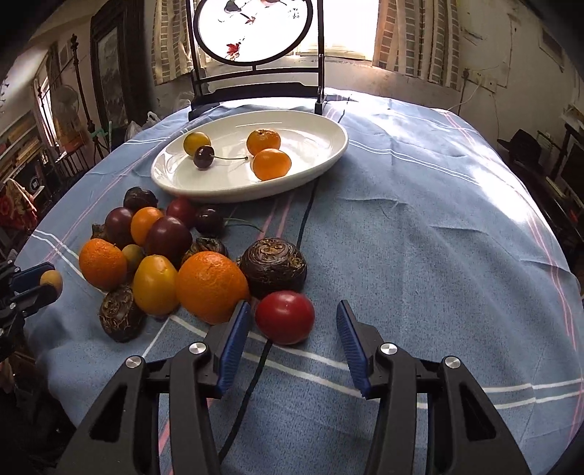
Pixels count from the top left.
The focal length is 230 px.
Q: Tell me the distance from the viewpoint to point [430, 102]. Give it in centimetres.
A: 81.7 cm
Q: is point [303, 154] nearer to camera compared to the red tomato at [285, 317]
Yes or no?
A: no
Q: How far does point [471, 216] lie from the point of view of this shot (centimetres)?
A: 18.7 cm
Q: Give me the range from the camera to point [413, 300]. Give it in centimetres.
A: 13.6 cm
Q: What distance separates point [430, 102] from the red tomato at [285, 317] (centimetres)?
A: 128.1 cm
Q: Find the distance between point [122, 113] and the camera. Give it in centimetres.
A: 106.3 cm
